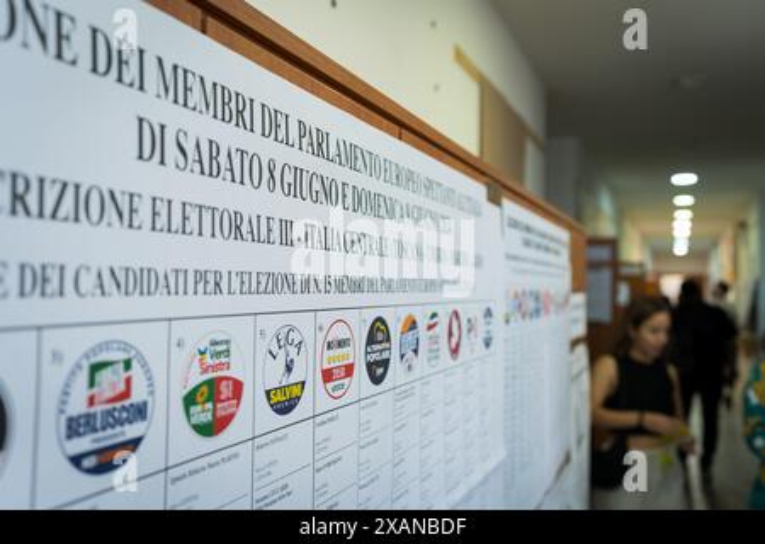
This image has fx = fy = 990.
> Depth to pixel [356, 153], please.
It's roughly 205.6 cm from the lens.
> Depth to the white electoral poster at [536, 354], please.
It's roughly 300.3 cm from the lens.
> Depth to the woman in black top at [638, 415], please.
It's roughly 342.7 cm from the lens.
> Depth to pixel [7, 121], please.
It's roughly 161.2 cm from the lens.
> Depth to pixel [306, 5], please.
It's roughly 241.4 cm from the lens.
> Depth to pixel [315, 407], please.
It's roughly 196.9 cm from the lens.
